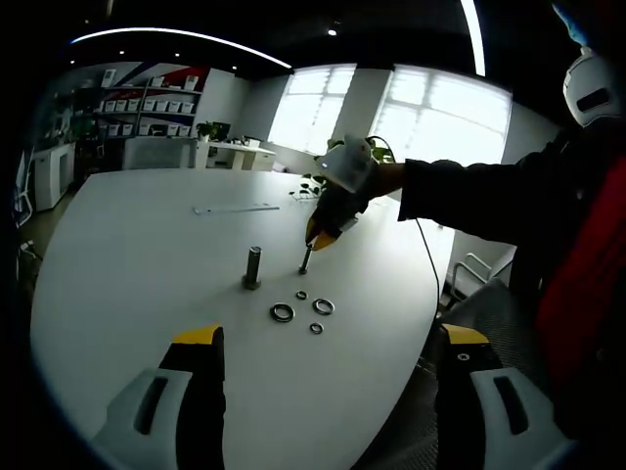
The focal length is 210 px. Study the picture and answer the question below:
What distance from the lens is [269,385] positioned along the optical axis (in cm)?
17.9

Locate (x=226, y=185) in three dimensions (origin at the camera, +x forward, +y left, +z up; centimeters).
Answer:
(77.6, 41.5, 22.9)

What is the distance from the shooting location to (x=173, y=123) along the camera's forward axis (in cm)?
301.0

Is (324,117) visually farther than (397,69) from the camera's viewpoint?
Yes

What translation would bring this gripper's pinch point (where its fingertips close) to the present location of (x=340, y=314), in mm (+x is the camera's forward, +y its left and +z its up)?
(212, -22, -65)

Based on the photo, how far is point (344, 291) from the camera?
39.2 centimetres

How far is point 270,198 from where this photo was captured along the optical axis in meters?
0.79

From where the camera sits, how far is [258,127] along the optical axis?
425.6cm

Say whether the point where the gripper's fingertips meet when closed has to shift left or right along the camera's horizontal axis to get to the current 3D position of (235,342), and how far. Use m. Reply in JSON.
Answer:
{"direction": "left", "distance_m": 0.114}

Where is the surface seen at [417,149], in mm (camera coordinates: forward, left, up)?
(2370, -1213, 1203)

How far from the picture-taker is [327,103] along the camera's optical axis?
3.19m

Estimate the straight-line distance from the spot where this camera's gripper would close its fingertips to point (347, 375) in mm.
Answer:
157

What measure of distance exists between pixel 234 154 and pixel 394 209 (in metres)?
2.82

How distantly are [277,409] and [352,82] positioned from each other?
379.9 centimetres

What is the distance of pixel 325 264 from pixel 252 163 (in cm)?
296.7

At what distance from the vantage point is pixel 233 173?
100.3 cm

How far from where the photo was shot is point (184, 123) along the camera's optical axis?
3248mm

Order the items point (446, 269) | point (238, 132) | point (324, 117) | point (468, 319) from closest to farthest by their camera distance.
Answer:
point (468, 319) → point (446, 269) → point (324, 117) → point (238, 132)

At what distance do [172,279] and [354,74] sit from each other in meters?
3.77

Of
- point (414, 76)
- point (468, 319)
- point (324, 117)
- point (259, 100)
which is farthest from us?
point (259, 100)

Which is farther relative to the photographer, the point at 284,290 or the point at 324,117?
the point at 324,117

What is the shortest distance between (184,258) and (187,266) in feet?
0.08

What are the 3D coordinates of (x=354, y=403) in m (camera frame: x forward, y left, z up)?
(0.184, -0.034, -0.190)

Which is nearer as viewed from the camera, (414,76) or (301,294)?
(301,294)

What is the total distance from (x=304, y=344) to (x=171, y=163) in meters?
1.10

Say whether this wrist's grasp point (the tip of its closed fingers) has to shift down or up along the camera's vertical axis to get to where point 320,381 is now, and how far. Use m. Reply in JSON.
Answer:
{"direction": "down", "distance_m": 0.107}

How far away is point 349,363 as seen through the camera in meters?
0.24
